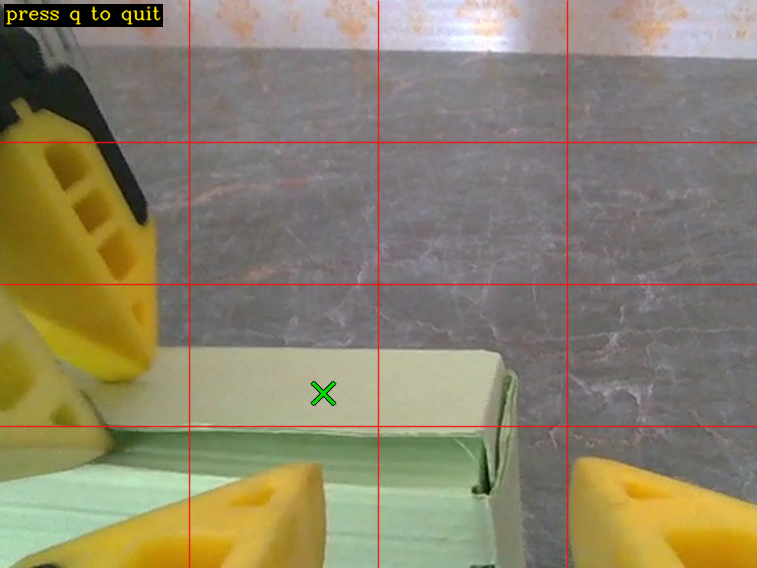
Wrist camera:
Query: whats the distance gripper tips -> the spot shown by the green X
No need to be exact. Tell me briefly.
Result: Approximately 0.05 metres.
